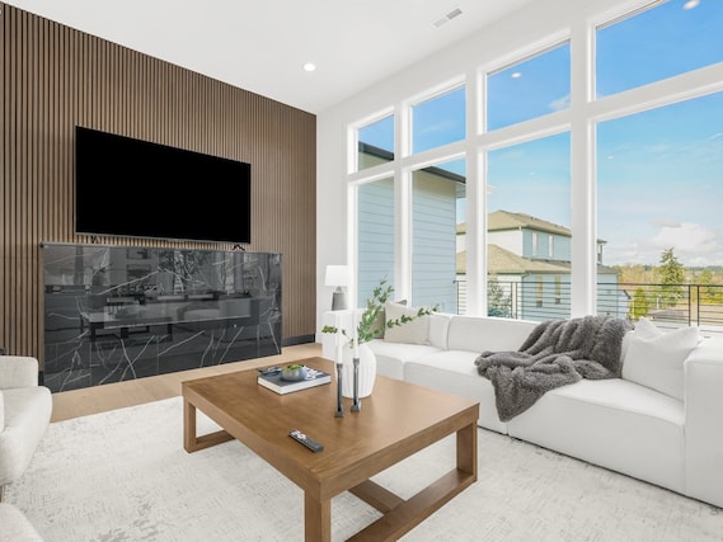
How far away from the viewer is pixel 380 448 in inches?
58.2

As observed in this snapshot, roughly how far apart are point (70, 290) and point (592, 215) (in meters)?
4.46

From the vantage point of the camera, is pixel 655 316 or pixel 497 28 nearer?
pixel 655 316

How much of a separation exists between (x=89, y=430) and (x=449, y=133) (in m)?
4.07

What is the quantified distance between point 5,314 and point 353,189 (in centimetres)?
382

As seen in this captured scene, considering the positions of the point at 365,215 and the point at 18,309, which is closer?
the point at 18,309

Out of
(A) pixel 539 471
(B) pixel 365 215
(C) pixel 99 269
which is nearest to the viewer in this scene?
(A) pixel 539 471

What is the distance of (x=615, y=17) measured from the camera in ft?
10.3

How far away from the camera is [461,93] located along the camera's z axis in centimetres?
418

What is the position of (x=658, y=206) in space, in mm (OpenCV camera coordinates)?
(2178, -475, 2964)

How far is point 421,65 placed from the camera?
14.2 feet

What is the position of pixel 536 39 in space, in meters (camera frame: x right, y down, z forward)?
(1.51, -2.00, 3.46)

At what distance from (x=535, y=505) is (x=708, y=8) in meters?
3.43

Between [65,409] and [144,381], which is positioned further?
[144,381]

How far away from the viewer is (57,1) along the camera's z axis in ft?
10.7

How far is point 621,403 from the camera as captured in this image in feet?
6.78

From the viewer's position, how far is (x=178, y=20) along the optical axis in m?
3.54

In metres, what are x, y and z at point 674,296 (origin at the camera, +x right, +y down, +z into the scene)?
(2.24, 0.18, 2.91)

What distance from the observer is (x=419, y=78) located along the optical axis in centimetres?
434

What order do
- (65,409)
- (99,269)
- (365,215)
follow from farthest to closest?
(365,215) → (99,269) → (65,409)

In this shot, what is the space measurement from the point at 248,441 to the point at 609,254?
2992 millimetres

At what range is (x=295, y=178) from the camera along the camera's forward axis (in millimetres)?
5443

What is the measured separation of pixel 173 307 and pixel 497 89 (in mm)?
3904
